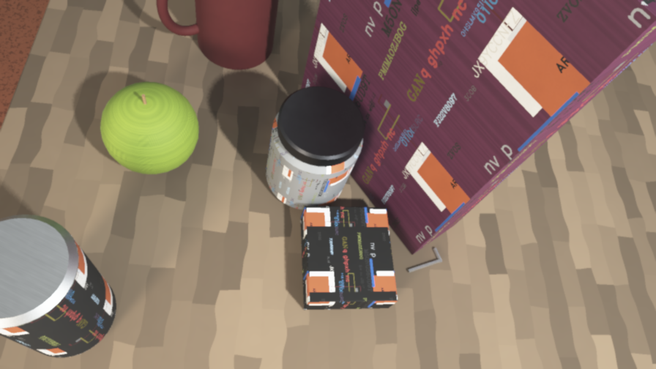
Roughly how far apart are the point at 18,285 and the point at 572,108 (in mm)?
322

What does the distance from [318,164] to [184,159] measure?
0.408 feet

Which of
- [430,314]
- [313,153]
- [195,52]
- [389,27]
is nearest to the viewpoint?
[389,27]

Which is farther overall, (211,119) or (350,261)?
(211,119)

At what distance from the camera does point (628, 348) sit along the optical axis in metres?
0.45

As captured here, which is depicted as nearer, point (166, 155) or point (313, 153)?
point (313, 153)

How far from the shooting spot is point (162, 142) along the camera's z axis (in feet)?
1.28

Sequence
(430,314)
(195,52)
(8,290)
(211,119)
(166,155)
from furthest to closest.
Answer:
1. (195,52)
2. (211,119)
3. (430,314)
4. (166,155)
5. (8,290)

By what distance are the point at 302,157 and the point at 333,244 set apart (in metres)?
0.09

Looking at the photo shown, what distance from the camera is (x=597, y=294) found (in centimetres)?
47.2

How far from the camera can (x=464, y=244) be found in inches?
18.48

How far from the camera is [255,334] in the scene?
39.6 centimetres

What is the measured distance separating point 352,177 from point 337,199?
0.03m

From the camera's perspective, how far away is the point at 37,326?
275mm

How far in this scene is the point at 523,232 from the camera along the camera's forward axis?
48.8 cm

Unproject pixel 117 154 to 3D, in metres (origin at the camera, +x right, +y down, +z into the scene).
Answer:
(-0.172, -0.024, 0.397)

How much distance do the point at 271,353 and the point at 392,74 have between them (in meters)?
0.24

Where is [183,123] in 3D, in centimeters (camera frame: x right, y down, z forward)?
(-12.0, -5.1, 40.2)

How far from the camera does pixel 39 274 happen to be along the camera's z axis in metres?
0.27

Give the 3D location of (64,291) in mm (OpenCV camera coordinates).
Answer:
(-148, 60, 273)

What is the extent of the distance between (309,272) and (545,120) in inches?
8.59

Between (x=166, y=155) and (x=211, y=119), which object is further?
(x=211, y=119)

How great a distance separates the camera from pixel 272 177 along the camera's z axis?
43.1 centimetres
